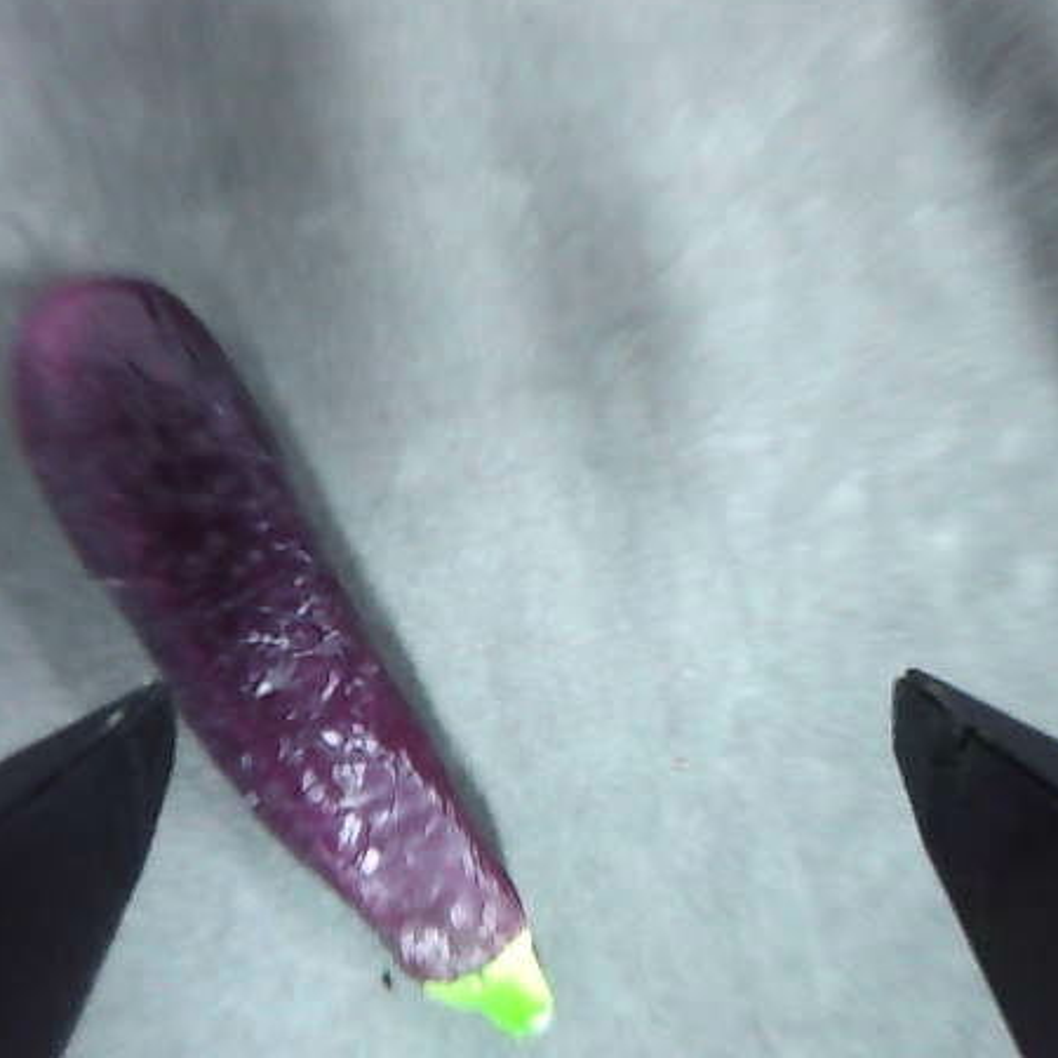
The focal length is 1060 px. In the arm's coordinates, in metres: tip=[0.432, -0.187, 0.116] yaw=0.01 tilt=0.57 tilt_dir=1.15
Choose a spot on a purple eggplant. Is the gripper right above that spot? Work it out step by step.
Purple eggplant: pixel (156, 457)
Going straight down, the gripper lands at: (418, 689)
Error right in the picture ≈ -0.052 m
Error up in the picture ≈ 0.043 m
Picture right, in the arm's axes = (cos(yaw), sin(yaw)) = (cos(0.01), sin(0.01)) = (1.000, 0.010)
Picture up, in the arm's axes = (-sin(yaw), cos(yaw)) = (-0.010, 1.000)
Move = error right × picture right + error up × picture up = -0.052 × (1.000, 0.010) + 0.043 × (-0.010, 1.000) = (-0.052, 0.042) m
New position = tip + move = (0.432, -0.187) + (-0.052, 0.042) = (0.380, -0.145) m
Distance to move = √((-0.052)² + 0.042²) = 0.067 m
Lined up (within 0.02 m)? 0.067 ≥ 0.02, so no
